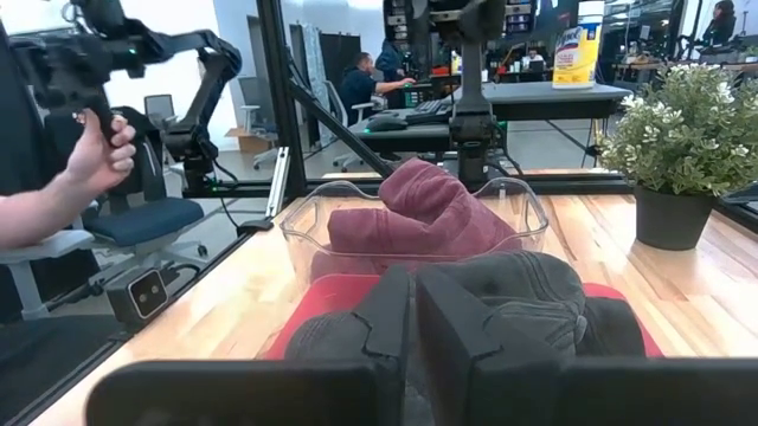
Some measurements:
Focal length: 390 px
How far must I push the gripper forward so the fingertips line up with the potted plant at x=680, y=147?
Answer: 310 mm in the pointing direction.
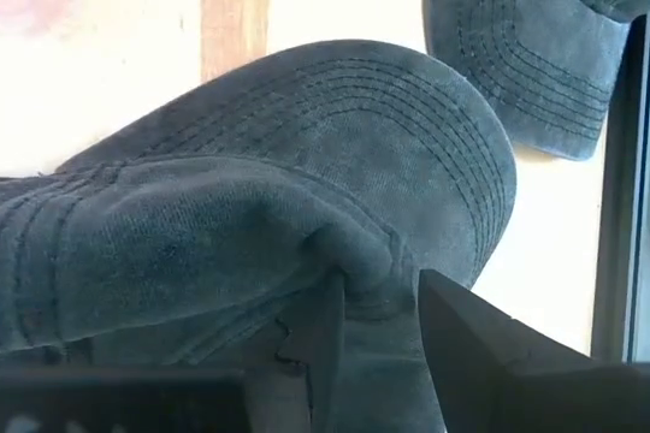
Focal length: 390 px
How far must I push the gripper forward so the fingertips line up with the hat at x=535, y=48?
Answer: 108 mm in the pointing direction.
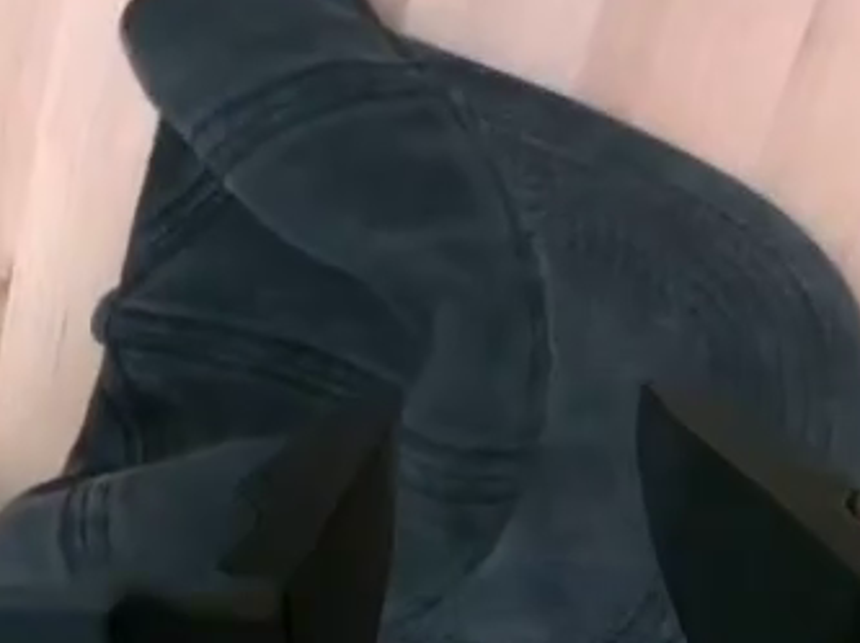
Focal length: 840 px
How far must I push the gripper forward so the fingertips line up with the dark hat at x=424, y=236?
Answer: 78 mm in the pointing direction.
